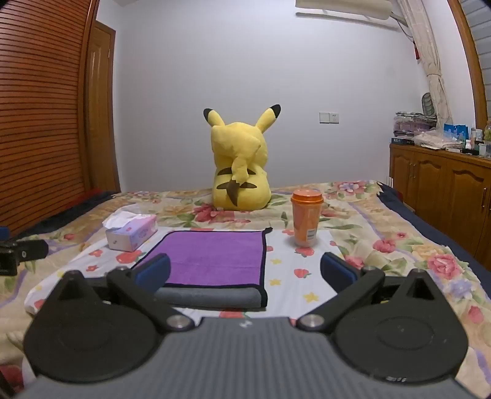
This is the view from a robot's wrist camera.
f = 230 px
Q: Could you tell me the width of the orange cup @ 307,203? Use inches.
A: about 2.5 inches
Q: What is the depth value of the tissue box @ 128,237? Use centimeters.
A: about 53.4 centimeters
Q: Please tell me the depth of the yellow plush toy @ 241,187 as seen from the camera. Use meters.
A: about 0.868 meters
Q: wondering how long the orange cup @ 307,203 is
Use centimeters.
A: about 14.5 centimeters
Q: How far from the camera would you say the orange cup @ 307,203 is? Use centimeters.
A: about 52.4 centimeters
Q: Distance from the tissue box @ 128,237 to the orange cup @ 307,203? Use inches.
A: about 18.2 inches
